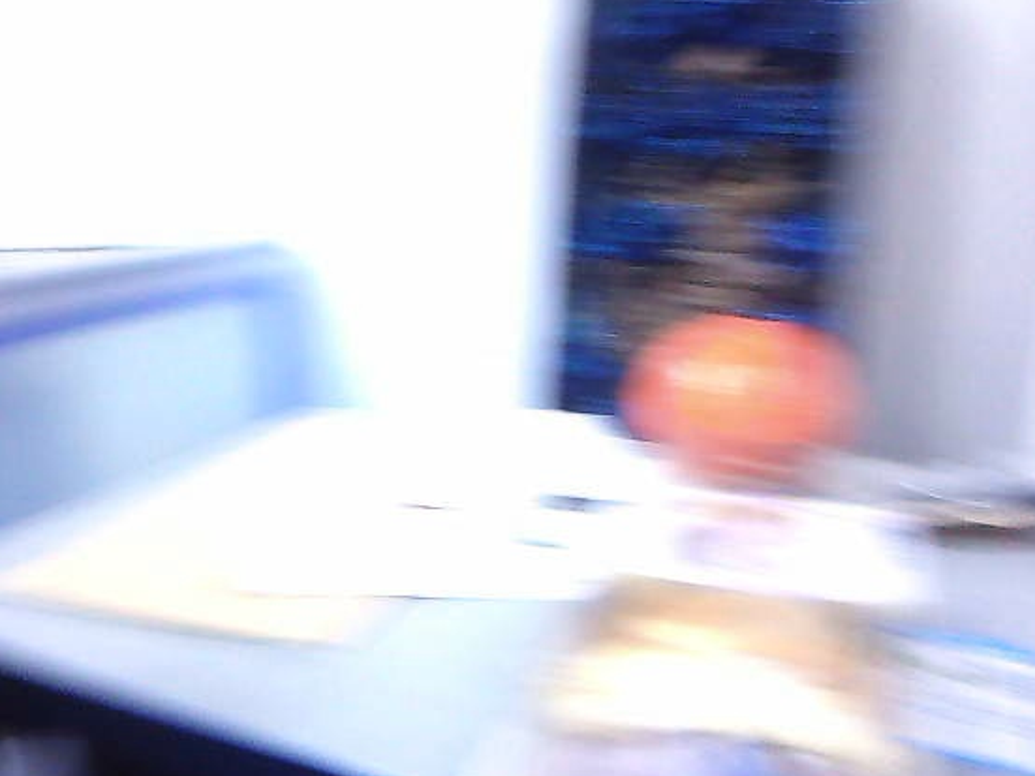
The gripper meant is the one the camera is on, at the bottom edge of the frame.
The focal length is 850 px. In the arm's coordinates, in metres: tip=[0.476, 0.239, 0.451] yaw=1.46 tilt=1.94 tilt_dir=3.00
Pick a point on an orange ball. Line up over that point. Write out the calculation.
Orange ball: pixel (742, 391)
Spot straight below the gripper: below the picture
Gap right in the picture ≈ 0.121 m
Gap up in the picture ≈ 0.259 m
Picture right, in the arm's axes = (cos(yaw), sin(yaw)) = (cos(1.46), sin(1.46)) = (0.111, 0.994)
Picture up, in the arm's axes = (-sin(yaw), cos(yaw)) = (-0.994, 0.111)
Move = gap right · picture right + gap up · picture up = 0.121 · (0.111, 0.994) + 0.259 · (-0.994, 0.111) = (-0.244, 0.149) m
New position = tip + move = (0.476, 0.239) + (-0.244, 0.149) = (0.232, 0.388) m
Distance to move = √((-0.244)² + 0.149²) = 0.286 m
Lined up already (within 0.02 m)? 0.286 ≥ 0.02, so no
